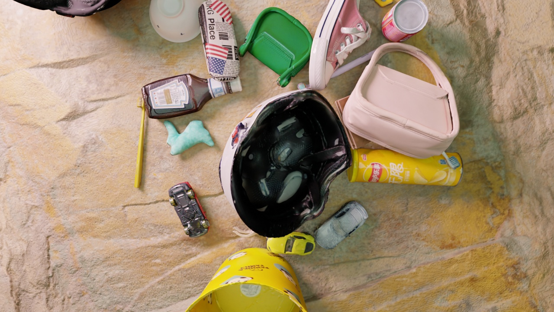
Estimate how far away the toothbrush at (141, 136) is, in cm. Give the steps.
Opposite edges: (141, 96), (138, 188)
Real size across the line of sight ≈ 18.9 cm
Apparent size = √((141 − 138)² + (188 − 96)²) = 92 px
Focal length ≈ 400 px
Depth = focal length × real size / apparent size = 400 × 18.9 / 92 = 82.2 cm
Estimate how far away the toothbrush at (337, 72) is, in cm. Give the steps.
Opposite edges: (297, 88), (371, 56)
Real size across the line of sight ≈ 16.5 cm
Apparent size = √((371 − 297)² + (88 − 56)²) = 81 px
Depth = focal length × real size / apparent size = 400 × 16.5 / 81 = 81.5 cm
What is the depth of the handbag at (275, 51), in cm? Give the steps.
Opposite edges: (253, 22), (307, 63)
Real size across the line of sight ≈ 13.2 cm
Apparent size = √((307 − 253)² + (63 − 22)²) = 68 px
Depth = focal length × real size / apparent size = 400 × 13.2 / 68 = 77.6 cm
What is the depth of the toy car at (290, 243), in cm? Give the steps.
Opposite edges: (266, 241), (315, 244)
Real size across the line of sight ≈ 10.1 cm
Apparent size = √((315 − 266)² + (244 − 241)²) = 49 px
Depth = focal length × real size / apparent size = 400 × 10.1 / 49 = 82.4 cm
